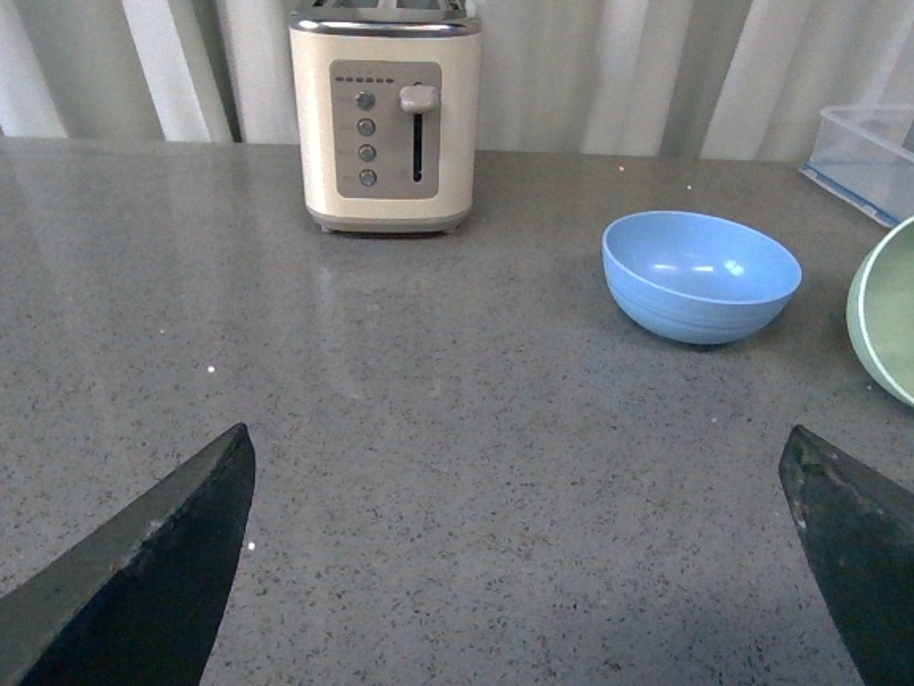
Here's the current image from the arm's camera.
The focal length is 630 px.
claw tip to the green bowl seen at (905, 289) distance ... 43.3 cm
side shift to align with the blue bowl seen at (704, 281) ... 18.6 cm right
the blue bowl seen at (704, 281) z distance from camera ... 48.7 cm
